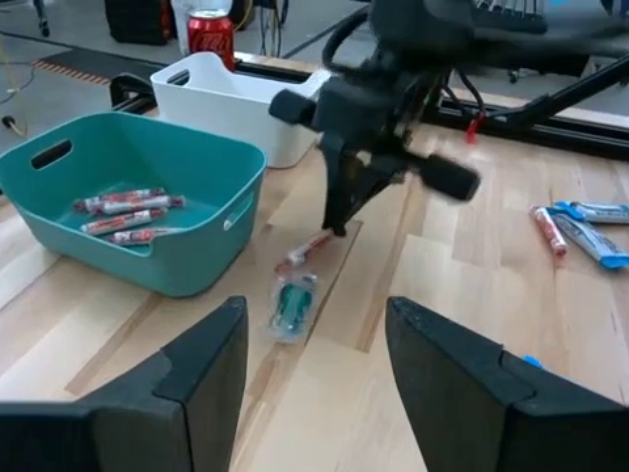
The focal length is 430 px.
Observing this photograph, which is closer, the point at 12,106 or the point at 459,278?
the point at 459,278

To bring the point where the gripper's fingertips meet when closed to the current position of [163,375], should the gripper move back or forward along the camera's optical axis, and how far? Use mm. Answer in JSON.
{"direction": "back", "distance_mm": 46}

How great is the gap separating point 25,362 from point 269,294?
0.587ft

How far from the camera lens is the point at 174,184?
0.421 m

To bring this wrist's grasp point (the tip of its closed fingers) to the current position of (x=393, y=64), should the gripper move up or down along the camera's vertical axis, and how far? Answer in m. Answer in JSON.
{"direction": "up", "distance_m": 0.143}

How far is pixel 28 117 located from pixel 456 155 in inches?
106.54

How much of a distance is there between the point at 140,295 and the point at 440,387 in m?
0.297

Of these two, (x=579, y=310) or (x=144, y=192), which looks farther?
(x=144, y=192)

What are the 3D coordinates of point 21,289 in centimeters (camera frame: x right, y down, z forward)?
(-23.5, 4.3, 32.0)

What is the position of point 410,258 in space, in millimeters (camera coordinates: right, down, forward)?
(86, 21, 393)

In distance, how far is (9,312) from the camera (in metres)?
0.301

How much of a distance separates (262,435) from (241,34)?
381.5 cm

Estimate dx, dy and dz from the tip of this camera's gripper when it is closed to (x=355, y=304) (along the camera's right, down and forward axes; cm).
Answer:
(3.1, 3.5, 23.3)

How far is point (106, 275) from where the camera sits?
1.117 ft

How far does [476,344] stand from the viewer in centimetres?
8.0

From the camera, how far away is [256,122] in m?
0.466

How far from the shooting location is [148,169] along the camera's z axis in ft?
1.395

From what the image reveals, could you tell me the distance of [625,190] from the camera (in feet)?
1.717

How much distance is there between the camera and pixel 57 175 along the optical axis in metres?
0.375

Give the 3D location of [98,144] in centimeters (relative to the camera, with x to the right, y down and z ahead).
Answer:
(-21.6, -9.1, 40.8)

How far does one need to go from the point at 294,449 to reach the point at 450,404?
0.656ft

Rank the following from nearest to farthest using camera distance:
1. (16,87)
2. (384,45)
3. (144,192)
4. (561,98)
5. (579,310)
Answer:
1. (384,45)
2. (579,310)
3. (144,192)
4. (561,98)
5. (16,87)

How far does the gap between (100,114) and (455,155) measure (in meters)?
0.423

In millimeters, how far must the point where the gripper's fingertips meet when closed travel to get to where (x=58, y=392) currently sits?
235

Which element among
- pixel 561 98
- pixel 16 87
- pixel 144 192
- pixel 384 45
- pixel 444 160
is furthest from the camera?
pixel 16 87

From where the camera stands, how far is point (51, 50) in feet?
11.027
